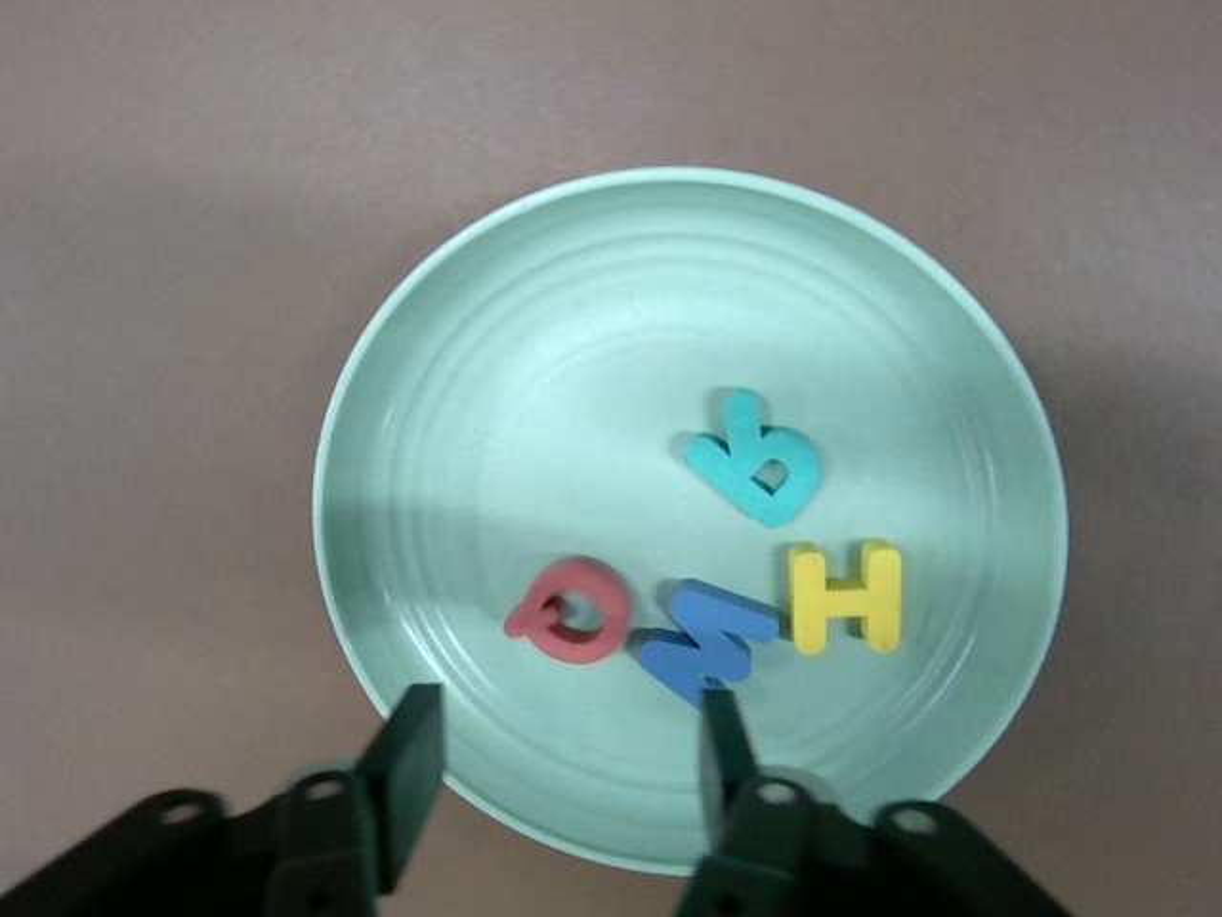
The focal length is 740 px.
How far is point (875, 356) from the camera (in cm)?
19.5
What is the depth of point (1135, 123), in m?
0.178
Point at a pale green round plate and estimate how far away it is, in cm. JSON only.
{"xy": [524, 396], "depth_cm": 21.5}
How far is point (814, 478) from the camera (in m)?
0.202
